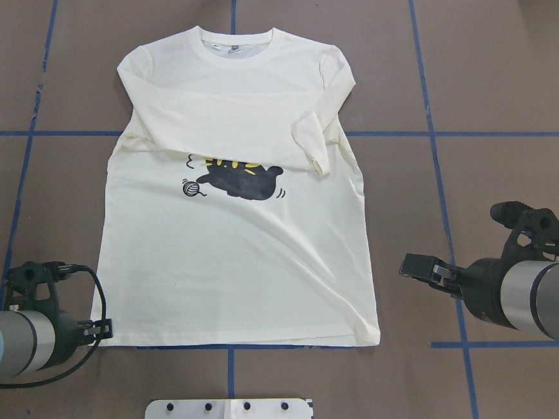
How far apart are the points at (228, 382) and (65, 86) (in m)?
0.664
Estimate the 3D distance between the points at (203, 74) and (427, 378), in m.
0.702
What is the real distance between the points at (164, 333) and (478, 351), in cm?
53.2
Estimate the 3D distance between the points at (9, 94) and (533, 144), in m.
1.071
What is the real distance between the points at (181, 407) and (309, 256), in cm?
32.4
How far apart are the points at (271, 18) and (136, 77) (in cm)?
32.9
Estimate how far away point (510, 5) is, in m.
1.024
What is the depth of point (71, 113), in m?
0.906
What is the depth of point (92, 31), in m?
0.981
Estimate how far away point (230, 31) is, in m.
0.985
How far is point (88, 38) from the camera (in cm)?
97.7
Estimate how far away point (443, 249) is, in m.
0.820
